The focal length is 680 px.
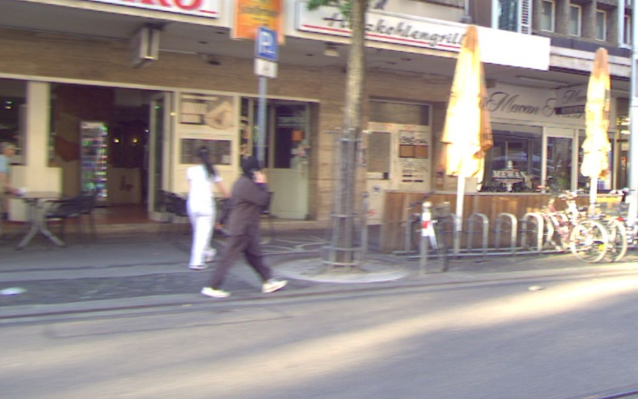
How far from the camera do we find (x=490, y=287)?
8.17 m

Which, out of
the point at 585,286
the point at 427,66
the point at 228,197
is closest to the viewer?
the point at 228,197

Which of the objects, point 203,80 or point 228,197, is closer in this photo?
point 228,197

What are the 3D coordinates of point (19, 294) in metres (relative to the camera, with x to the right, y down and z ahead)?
(-3.07, 0.94, 7.52)

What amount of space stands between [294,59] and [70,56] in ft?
13.1

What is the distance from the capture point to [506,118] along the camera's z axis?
15818 mm

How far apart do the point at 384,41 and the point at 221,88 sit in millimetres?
3359

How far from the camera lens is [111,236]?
11855mm

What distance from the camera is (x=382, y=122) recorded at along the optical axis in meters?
15.0

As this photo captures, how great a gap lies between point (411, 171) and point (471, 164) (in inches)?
196

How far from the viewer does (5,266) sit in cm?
907

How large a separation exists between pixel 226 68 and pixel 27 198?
415 cm

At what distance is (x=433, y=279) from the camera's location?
881 cm

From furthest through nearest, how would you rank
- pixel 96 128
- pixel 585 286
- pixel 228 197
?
pixel 96 128
pixel 585 286
pixel 228 197

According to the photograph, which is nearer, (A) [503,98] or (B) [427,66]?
(B) [427,66]

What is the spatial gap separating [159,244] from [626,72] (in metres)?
9.65

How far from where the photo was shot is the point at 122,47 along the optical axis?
12173 mm

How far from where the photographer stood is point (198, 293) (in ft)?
25.4

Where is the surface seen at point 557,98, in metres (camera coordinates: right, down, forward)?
(5.75, -2.33, 15.85)

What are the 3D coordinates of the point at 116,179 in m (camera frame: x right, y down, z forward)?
(-5.16, -0.51, 18.27)

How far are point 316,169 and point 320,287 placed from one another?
5901 mm

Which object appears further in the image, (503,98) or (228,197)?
(503,98)

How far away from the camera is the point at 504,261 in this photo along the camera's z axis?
10256 mm
